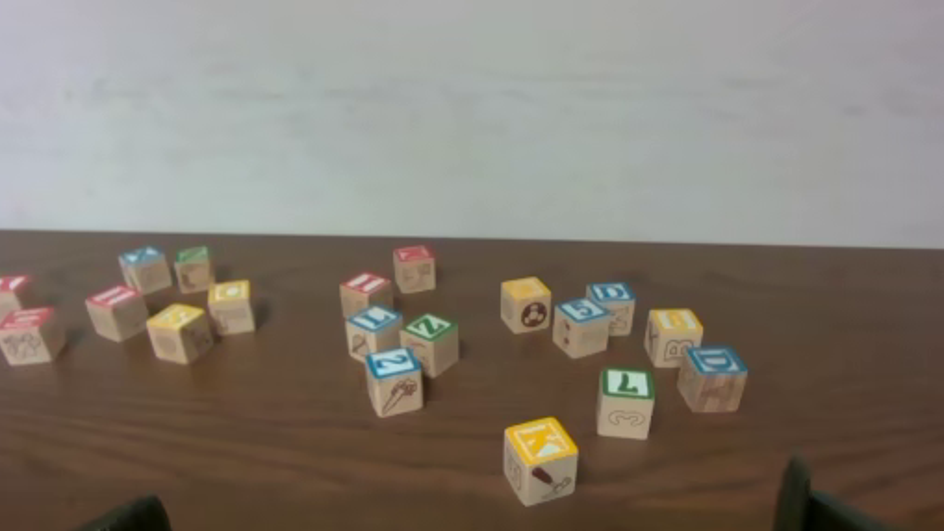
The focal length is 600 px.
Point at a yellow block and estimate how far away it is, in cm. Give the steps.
Location: (542, 453)
Edge pixels: (530, 422), (552, 500)
Apparent span = sqrt((552 - 530)^2 + (500 - 422)^2) = 81 px
Actual span: about 4.2 cm
Distance = focal length * actual span / apparent span = 600 * 4.2 / 81 = 31.1 cm
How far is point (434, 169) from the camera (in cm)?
58.7
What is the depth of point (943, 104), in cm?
51.8
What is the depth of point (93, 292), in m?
0.532
